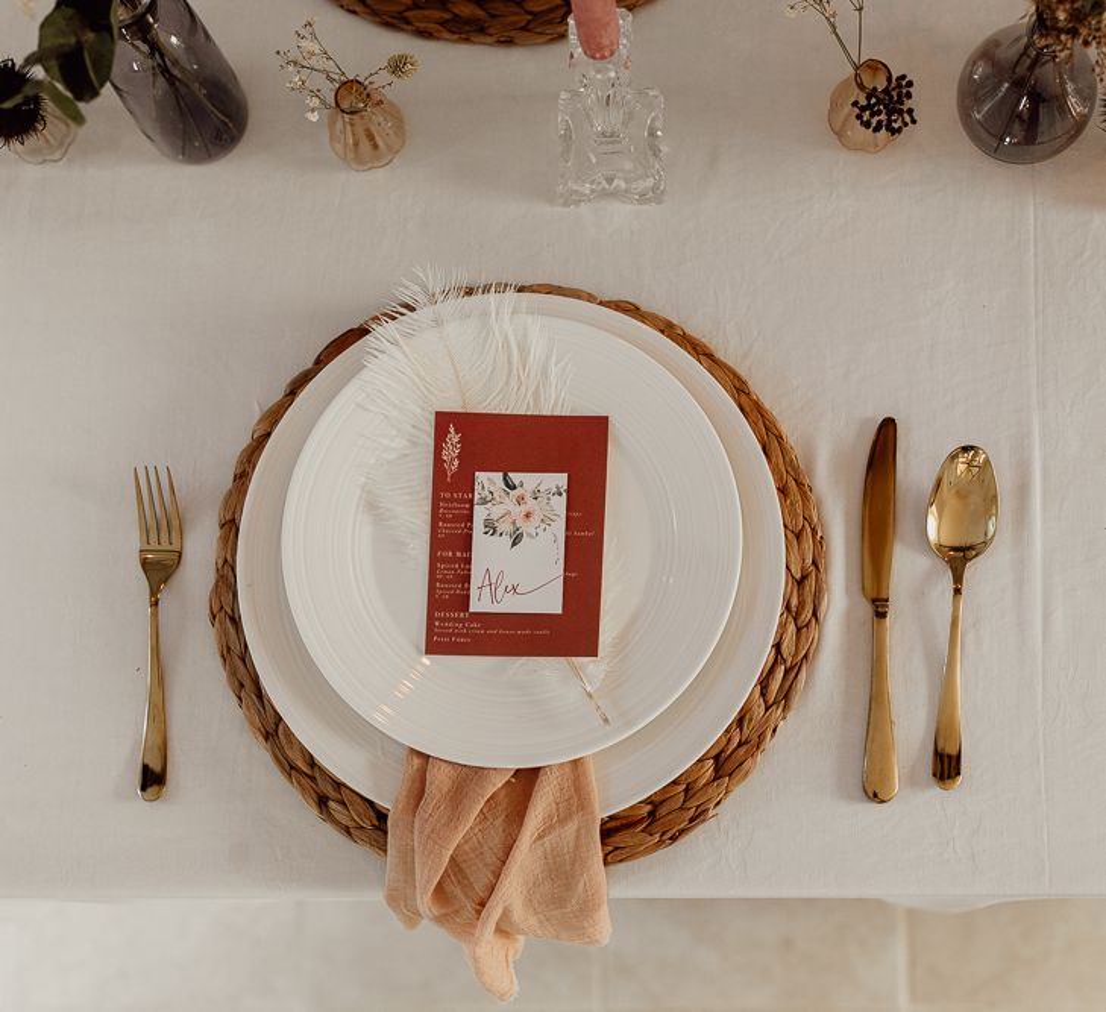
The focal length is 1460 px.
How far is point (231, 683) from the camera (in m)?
0.866
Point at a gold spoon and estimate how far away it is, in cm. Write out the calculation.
Location: (959, 546)
Edge pixels: (944, 789), (968, 446)
Apparent size = sqrt((968 - 944)^2 + (789 - 446)^2) = 344 px
Actual size: about 20.6 cm
Depth = focal length * actual size / apparent size = 1460 * 20.6 / 344 = 87.4 cm
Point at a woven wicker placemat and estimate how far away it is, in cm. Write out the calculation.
Location: (701, 773)
Edge pixels: (219, 654), (820, 613)
Apparent size = sqrt((820 - 219)^2 + (654 - 613)^2) = 602 px
Actual size: about 35.0 cm
Depth = focal length * actual size / apparent size = 1460 * 35.0 / 602 = 84.9 cm
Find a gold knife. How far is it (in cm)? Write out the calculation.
Location: (880, 610)
Edge pixels: (880, 798), (883, 419)
Apparent size = sqrt((883 - 880)^2 + (798 - 419)^2) = 379 px
Actual size: about 22.5 cm
Depth = focal length * actual size / apparent size = 1460 * 22.5 / 379 = 86.7 cm
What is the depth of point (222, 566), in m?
0.868
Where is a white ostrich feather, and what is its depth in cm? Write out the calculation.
Location: (457, 378)
Edge pixels: (411, 281), (606, 721)
Apparent size = sqrt((606 - 411)^2 + (721 - 281)^2) = 481 px
Actual size: about 27.9 cm
Depth = focal length * actual size / apparent size = 1460 * 27.9 / 481 = 84.7 cm
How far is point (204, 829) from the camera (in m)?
0.868
